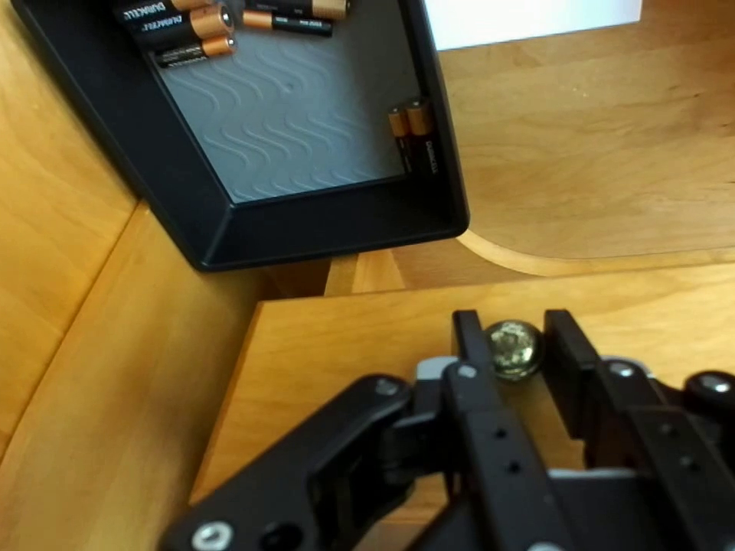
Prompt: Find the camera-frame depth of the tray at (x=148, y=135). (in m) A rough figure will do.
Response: Maybe 0.31 m.

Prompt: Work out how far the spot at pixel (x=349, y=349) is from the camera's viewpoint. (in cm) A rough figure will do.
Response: Roughly 20 cm from the viewpoint.

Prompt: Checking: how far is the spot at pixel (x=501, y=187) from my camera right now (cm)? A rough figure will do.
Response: 36 cm, roughly.

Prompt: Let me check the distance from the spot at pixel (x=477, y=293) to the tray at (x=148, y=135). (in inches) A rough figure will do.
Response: They're about 8 in apart.

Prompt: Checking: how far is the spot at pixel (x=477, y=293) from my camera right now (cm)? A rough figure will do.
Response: 20 cm or so.

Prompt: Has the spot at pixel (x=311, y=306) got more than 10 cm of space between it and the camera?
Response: Yep.

